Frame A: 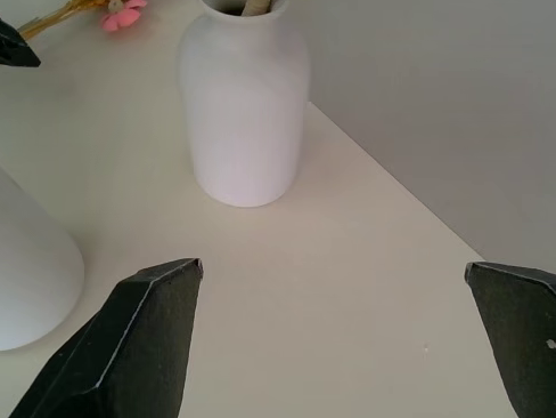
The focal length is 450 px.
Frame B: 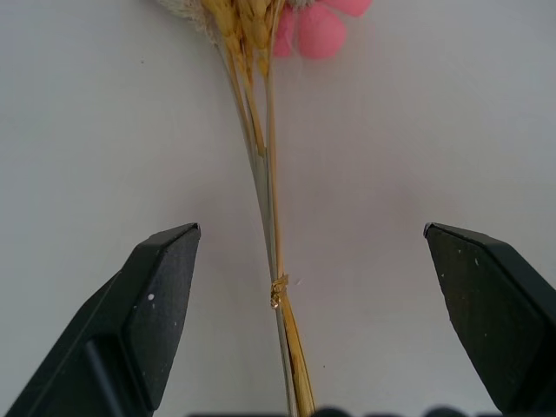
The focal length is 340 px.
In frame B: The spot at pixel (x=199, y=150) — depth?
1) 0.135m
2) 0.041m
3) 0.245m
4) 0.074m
1

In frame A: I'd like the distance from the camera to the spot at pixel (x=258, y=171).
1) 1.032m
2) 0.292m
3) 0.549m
2

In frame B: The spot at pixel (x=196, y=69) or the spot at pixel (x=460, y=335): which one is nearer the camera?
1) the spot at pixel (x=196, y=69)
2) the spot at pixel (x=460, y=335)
2

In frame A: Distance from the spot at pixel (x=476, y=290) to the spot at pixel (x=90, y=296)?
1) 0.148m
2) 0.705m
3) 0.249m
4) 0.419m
3

